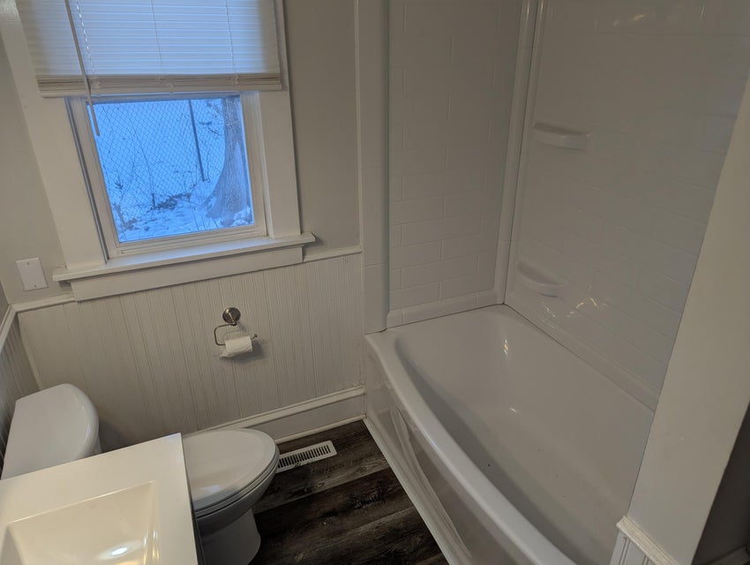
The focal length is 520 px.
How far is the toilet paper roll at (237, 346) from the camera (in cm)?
214.4
